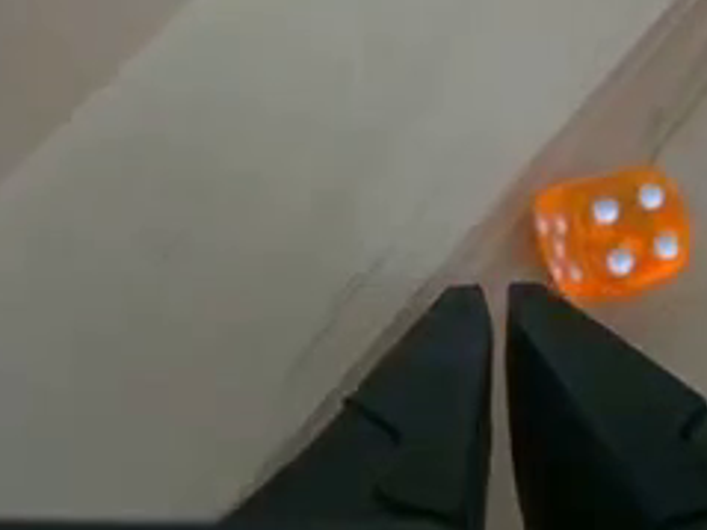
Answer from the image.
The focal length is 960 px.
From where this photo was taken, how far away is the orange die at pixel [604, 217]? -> roughly 11.2cm
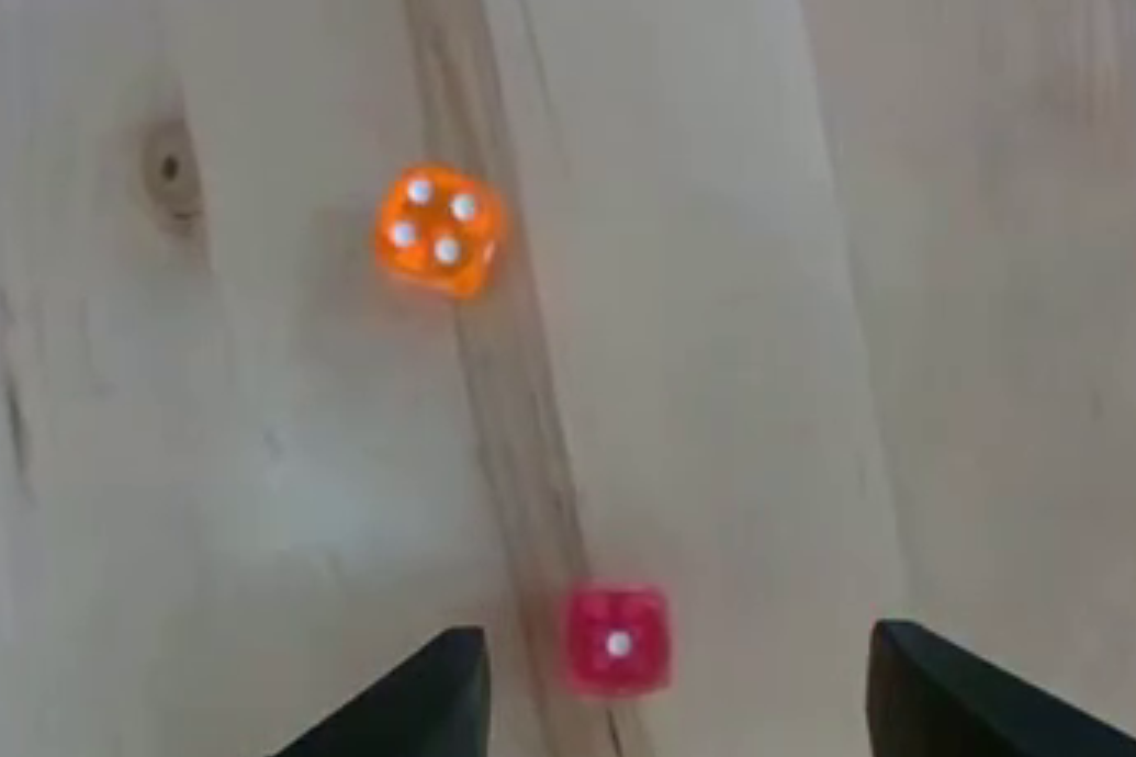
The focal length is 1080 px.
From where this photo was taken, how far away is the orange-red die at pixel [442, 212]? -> roughly 13.9cm
